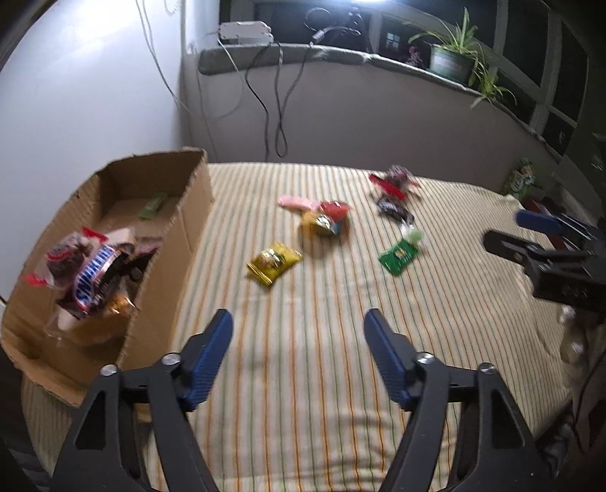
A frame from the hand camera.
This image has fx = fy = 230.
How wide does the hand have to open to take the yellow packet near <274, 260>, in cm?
about 2.5 cm
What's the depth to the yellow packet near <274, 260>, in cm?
about 19.8 cm
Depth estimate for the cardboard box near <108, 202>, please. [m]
about 0.232 m
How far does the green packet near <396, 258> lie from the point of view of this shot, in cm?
about 21.7 cm
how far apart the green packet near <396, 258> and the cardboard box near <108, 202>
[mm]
about 362 mm
